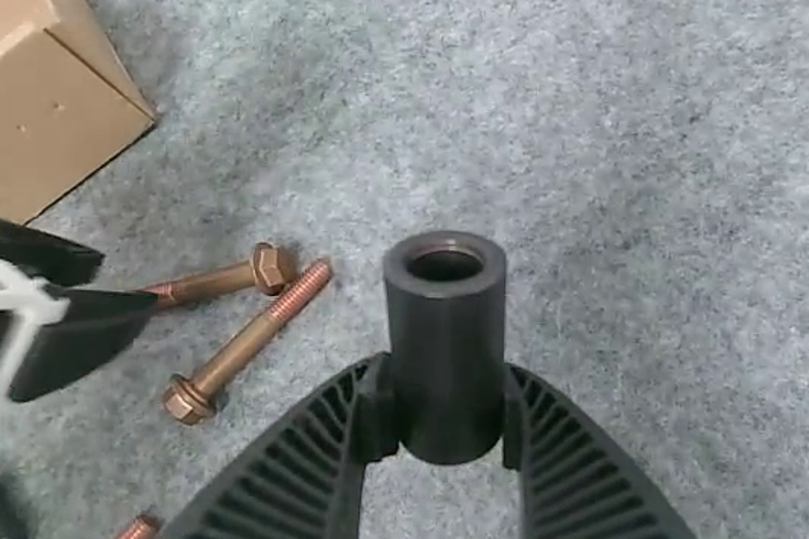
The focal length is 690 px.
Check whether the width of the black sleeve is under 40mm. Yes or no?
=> Yes
